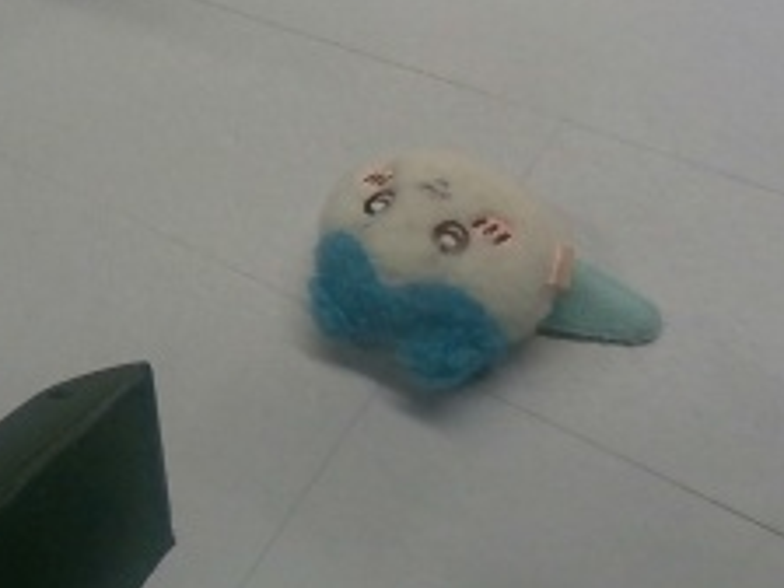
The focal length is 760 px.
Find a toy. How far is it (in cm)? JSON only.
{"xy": [460, 271], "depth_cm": 17.3}
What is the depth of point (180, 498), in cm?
18.4
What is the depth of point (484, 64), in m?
0.25
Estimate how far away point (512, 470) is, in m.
0.18
